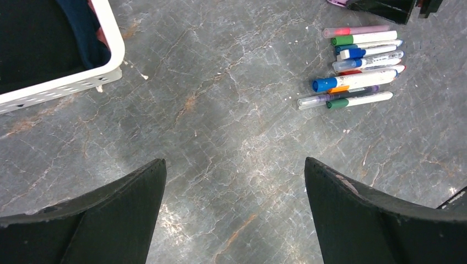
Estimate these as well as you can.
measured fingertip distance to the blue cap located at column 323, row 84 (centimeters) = 21.7
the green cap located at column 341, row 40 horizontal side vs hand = right
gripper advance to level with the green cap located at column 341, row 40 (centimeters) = 23.0
